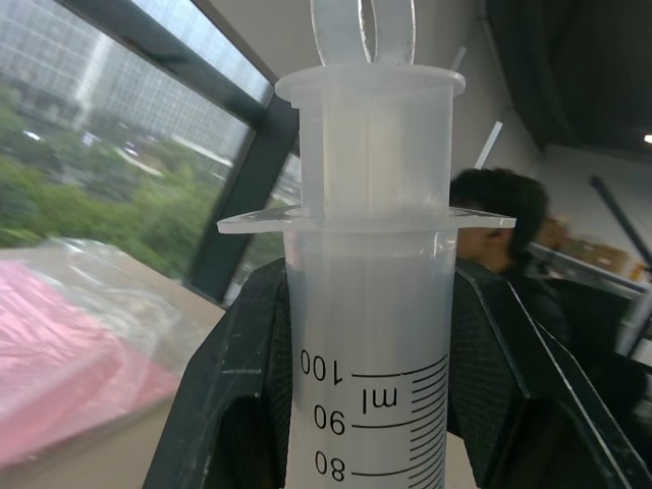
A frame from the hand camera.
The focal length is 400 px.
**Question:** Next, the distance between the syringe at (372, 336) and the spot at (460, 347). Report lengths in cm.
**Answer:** 1.8 cm

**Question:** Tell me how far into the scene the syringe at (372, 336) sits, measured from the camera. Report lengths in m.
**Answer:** 0.078 m

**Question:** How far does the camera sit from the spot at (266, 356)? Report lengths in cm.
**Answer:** 6.4 cm

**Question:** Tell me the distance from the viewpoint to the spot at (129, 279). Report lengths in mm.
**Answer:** 477 mm

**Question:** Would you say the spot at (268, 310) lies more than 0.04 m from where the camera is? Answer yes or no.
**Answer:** yes

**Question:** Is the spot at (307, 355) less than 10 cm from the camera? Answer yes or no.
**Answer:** yes

